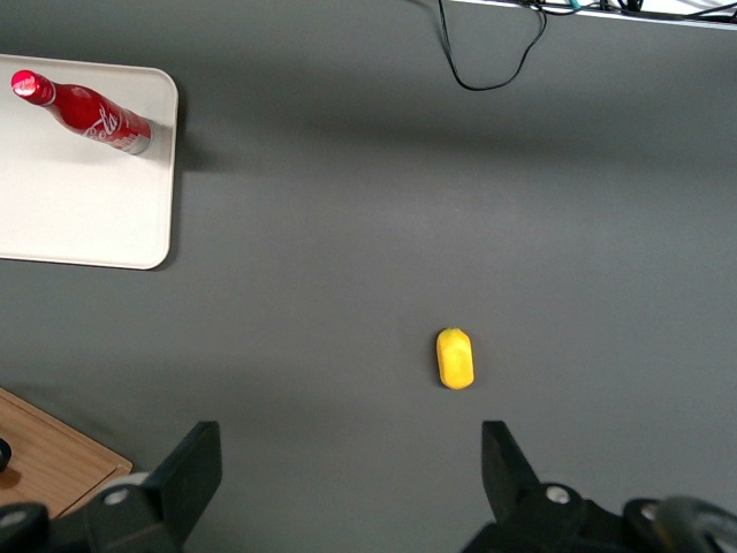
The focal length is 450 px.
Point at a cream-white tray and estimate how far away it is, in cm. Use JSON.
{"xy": [83, 202], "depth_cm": 59.8}
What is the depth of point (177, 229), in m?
0.603
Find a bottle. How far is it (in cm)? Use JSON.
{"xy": [81, 108], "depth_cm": 46.2}
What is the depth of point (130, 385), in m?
0.613
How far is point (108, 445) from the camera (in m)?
0.617
